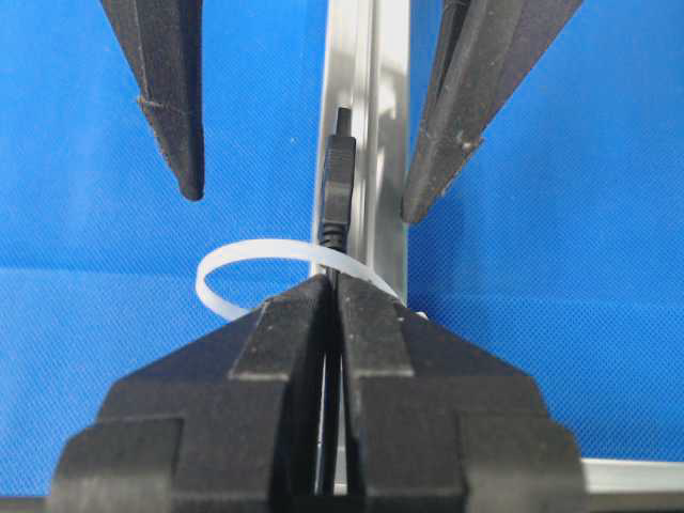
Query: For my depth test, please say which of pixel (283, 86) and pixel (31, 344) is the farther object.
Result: pixel (283, 86)
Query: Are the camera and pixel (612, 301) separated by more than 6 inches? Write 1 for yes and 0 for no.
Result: 1
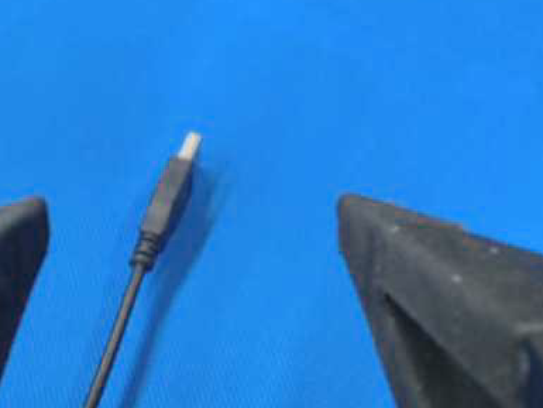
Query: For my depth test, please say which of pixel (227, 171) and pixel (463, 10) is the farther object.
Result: pixel (463, 10)
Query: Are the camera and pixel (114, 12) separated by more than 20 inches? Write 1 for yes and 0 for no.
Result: 0
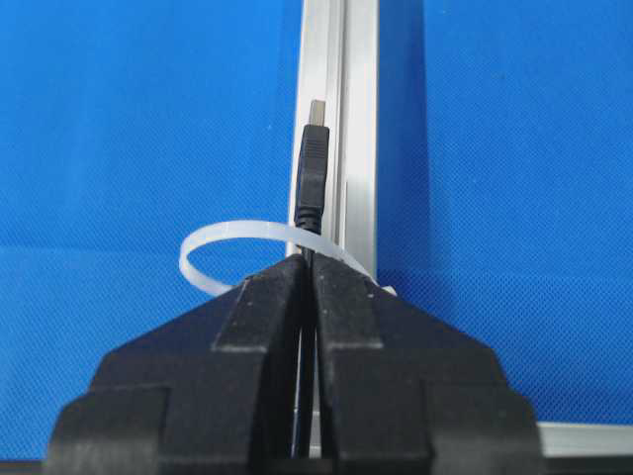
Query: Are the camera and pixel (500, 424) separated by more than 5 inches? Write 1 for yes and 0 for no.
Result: 0
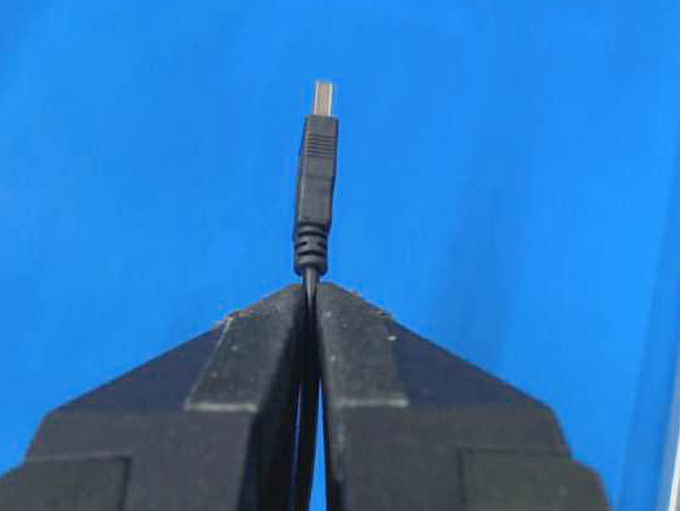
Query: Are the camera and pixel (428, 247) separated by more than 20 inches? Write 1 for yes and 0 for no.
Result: 0
